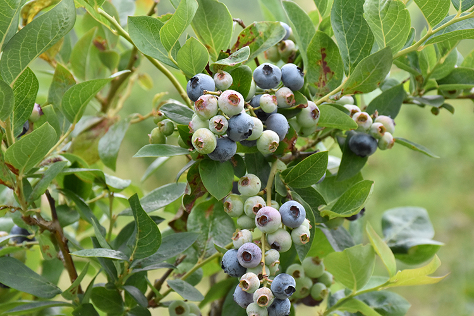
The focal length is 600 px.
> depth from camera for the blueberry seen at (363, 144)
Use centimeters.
32.1
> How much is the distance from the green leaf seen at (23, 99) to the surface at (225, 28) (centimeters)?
10.9
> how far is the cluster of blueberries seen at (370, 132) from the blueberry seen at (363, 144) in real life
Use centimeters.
0.9
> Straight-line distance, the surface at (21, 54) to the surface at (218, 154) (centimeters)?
10.7
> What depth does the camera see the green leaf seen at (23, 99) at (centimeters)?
30.6
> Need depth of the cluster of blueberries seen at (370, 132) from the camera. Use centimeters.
32.5
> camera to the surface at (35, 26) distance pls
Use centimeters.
28.5
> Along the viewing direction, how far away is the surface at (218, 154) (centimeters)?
27.6
